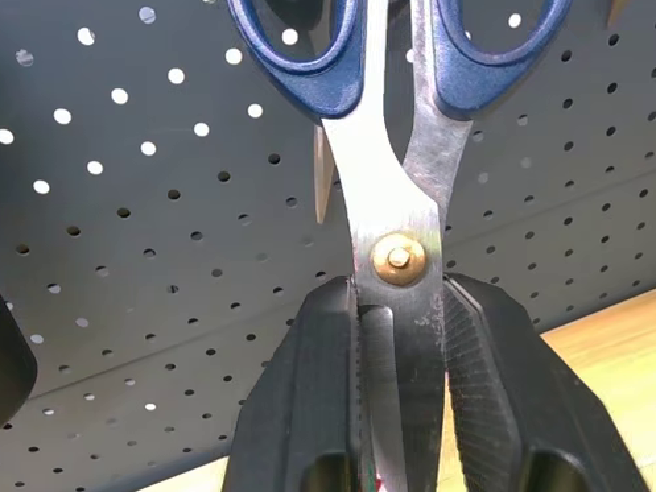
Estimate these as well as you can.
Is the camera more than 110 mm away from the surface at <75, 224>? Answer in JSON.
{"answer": true}
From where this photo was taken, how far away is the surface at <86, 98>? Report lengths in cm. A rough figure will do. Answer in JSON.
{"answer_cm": 21}
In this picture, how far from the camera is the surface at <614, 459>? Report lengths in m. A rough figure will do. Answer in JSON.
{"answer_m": 0.06}
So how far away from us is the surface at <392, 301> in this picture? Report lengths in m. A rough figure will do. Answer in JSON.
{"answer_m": 0.10}
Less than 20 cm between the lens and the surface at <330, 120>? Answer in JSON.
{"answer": true}
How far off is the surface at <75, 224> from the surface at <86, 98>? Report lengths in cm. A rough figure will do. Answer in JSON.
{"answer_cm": 6}
